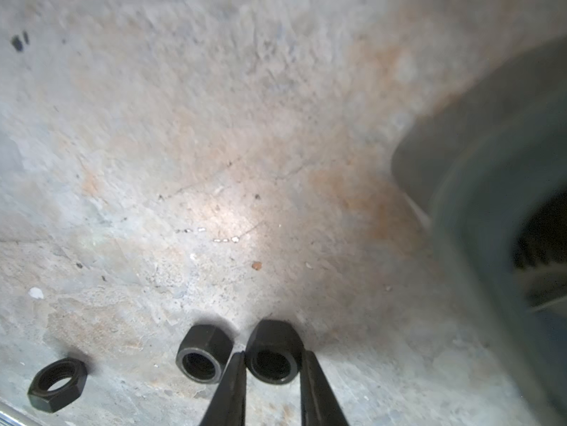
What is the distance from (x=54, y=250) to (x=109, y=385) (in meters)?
0.085

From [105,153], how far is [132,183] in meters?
0.013

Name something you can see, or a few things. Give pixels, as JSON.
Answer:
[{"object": "thin hex nut", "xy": [57, 383]}]

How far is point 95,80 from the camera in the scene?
3.03 inches

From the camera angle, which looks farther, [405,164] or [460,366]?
[460,366]

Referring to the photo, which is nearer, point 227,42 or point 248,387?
point 227,42

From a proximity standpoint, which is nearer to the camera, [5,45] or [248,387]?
[5,45]

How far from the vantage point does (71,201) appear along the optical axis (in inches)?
3.67

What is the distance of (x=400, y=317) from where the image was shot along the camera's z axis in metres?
0.087

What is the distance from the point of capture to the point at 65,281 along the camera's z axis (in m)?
0.109

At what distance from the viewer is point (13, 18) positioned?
7.5 cm

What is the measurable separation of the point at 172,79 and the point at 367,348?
11.2cm

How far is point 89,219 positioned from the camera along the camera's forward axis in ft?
0.311

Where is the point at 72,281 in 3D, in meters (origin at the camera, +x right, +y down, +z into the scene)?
(-0.101, 0.030, 0.108)

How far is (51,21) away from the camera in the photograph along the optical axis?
73mm

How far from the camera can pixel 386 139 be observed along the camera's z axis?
0.070 meters

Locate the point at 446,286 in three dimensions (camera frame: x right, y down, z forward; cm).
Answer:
(5.4, 2.3, 8.0)

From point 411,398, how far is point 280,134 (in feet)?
0.371
